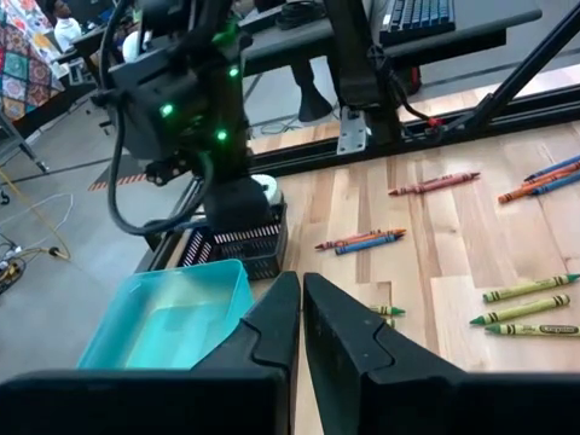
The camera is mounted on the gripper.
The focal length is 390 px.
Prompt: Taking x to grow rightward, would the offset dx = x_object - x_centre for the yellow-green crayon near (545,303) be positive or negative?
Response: Positive

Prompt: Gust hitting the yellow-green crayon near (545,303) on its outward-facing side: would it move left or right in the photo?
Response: Left

